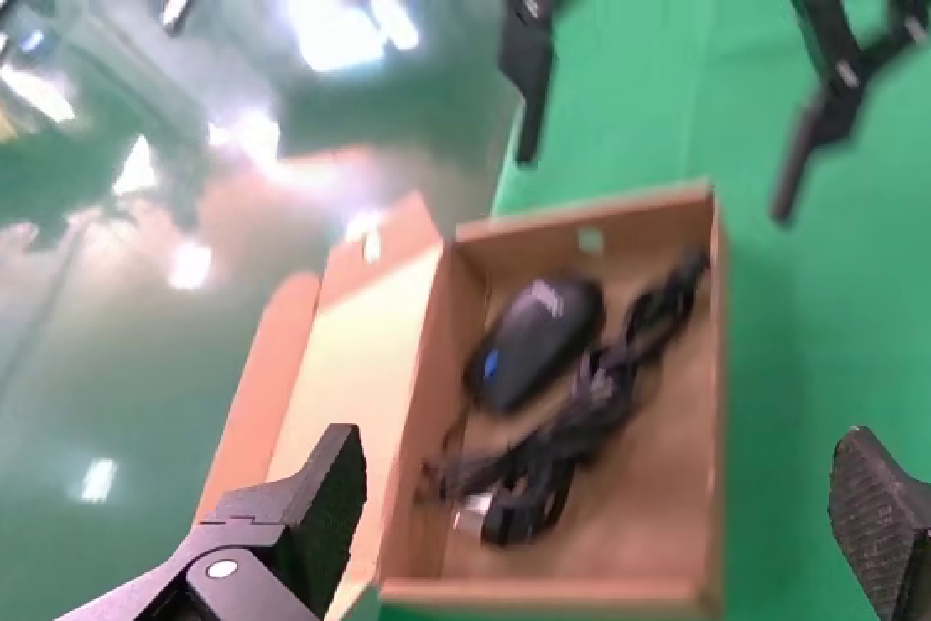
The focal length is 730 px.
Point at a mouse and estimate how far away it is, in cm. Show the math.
Location: (534, 336)
Edges: (473, 399), (591, 280)
Size in pixels = sqrt((591 - 473)^2 + (399 - 280)^2) = 168 px
Actual size ≈ 10.5 cm
Distance = focal length * actual size / size in pixels = 730 * 10.5 / 168 = 45.6 cm
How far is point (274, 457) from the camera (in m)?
0.54
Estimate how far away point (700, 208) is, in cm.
42.6
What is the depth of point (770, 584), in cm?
36.1
